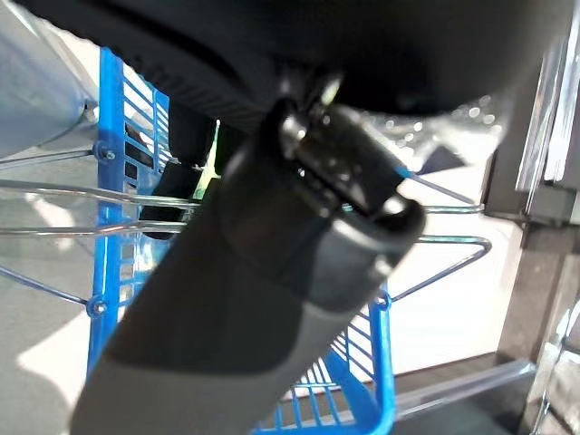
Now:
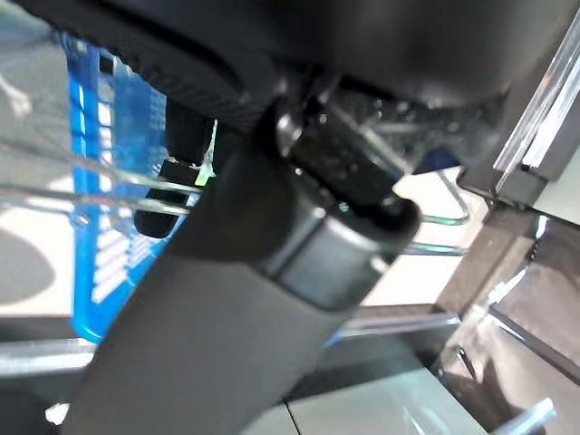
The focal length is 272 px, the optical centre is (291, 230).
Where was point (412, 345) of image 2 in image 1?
[489, 411]
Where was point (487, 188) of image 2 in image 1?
[516, 211]
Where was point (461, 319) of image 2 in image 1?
[536, 364]
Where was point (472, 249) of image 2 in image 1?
[519, 280]
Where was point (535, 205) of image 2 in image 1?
[571, 219]
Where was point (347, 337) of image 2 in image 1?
[412, 415]
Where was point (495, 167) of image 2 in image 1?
[517, 188]
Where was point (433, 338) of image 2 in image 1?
[511, 395]
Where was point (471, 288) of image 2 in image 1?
[534, 325]
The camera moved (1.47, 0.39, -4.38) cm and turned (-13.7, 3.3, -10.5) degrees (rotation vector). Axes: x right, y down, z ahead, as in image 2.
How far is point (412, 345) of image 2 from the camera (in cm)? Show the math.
Same point in image 1: (489, 411)
Lens distortion: small
With the camera's turn undone = (489, 411) rotated by (13.7, -3.3, 10.5) degrees = (419, 350)
Parallax in x = 419 − 412 = 7 px, too small to triangulate
Depth ≈ 107.9 cm
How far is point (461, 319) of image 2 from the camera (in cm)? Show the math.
Same point in image 1: (536, 364)
Lens distortion: small
With the camera's turn undone = (536, 364) rotated by (13.7, -3.3, 10.5) degrees = (469, 321)
Parallax in x = 469 − 461 = 8 px, too small to triangulate
Depth ≈ 120.3 cm
